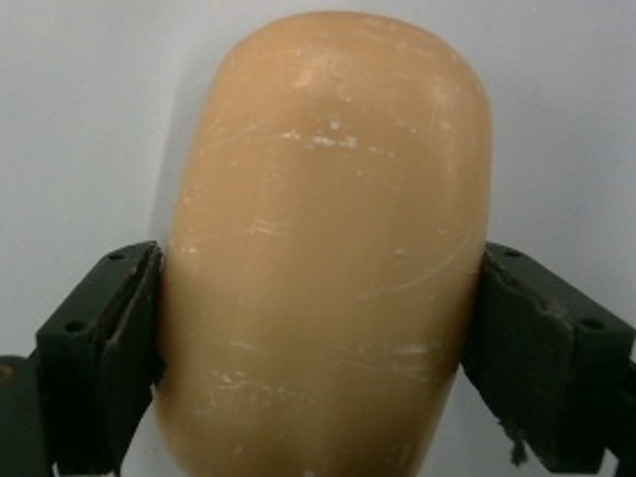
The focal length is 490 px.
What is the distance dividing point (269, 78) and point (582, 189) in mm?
82

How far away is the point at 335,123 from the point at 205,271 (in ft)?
0.105

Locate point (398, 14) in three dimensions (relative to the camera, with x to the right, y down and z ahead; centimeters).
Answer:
(1.8, -5.2, 11.7)

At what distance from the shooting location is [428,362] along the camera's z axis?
83 mm

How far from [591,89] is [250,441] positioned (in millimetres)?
108

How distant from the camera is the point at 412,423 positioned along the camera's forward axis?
83 millimetres

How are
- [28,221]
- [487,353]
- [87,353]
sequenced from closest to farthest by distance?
[87,353], [487,353], [28,221]

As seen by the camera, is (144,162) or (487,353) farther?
(144,162)

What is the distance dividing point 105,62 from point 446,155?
0.271ft

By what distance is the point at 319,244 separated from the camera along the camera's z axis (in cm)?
7.8

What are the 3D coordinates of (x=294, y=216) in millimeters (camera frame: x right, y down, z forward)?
(-4, -3, 78)

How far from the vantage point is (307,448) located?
78 millimetres

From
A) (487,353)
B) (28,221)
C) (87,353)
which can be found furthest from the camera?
(28,221)

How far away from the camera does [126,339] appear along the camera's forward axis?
0.239 feet

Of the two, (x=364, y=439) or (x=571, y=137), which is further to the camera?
(x=571, y=137)

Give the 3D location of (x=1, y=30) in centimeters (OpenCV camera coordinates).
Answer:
(-7.6, -5.0, 11.1)

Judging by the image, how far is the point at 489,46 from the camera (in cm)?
11.9

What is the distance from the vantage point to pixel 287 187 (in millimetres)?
78

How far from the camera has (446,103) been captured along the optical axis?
0.083 m

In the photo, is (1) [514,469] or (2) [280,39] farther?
(1) [514,469]

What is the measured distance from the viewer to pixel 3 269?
113mm

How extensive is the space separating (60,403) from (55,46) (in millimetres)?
88

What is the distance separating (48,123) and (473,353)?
0.106 metres
